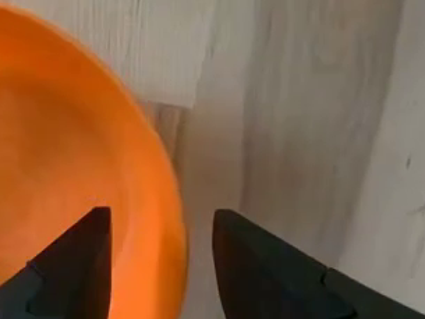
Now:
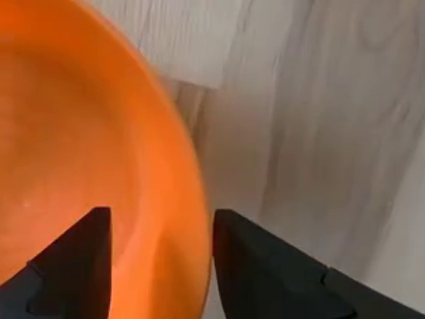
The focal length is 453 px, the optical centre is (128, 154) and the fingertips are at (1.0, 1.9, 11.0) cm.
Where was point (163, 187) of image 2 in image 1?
[149, 195]
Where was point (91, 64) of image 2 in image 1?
[80, 91]
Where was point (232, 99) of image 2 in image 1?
[205, 116]
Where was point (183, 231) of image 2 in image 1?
[167, 236]
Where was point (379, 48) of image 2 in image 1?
[331, 66]
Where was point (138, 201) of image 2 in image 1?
[127, 210]
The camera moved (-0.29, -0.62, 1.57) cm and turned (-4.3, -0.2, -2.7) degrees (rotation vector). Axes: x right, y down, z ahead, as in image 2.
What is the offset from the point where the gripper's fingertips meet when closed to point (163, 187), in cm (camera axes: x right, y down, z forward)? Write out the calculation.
Same point in image 1: (149, 195)
Lens distortion: small
Corrected for the turn = (149, 195) rotated by (4.3, 0.2, 2.7) degrees = (149, 162)
Disparity in y = 162 - 187 = -25 px
Pixels from centre = 162 - 154 = 8 px
Depth = (focal length · move down - pixels from centre · move ahead) / disparity = (453 · (-0.62) - 8 · 1.57) / (-25) = (-280.86 - 12.56) / (-25) = -293.42 / (-25) = 11.7 cm
Right of the camera = (x - centre x) · depth / focal length = (163 - 128) · 11.7 / 453 = 0.9 cm
Down from the camera = (y - centre y) · depth / focal length = (187 - 154) · 11.7 / 453 = 0.9 cm
Offset = (right, down, depth) - fingertips = (0.9, 0.9, 11.7) - (1.0, 1.9, 11.0) = (-0.1, -1.0, 0.7) cm
Between the fingers? maybe
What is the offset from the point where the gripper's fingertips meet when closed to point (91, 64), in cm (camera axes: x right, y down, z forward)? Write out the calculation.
Same point in image 1: (80, 91)
Lens distortion: small
Corrected for the turn = (80, 91) rotated by (4.3, 0.2, 2.7) degrees = (85, 54)
Disparity in y = 54 - 64 = -10 px
Pixels from centre = 54 - 154 = -100 px
Depth = (focal length · move down - pixels from centre · move ahead) / disparity = (453 · (-0.62) - (-100) · 1.57) / (-10) = (-280.86 - (-157)) / (-10) = -123.86 / (-10) = 12.4 cm
Right of the camera = (x - centre x) · depth / focal length = (91 - 128) · 12.4 / 453 = -1.0 cm
Down from the camera = (y - centre y) · depth / focal length = (64 - 154) · 12.4 / 453 = -2.5 cm
Offset = (right, down, depth) - fingertips = (-1.0, -2.5, 12.4) - (1.0, 1.9, 11.0) = (-2.0, -4.4, 1.4) cm
Between the fingers? no
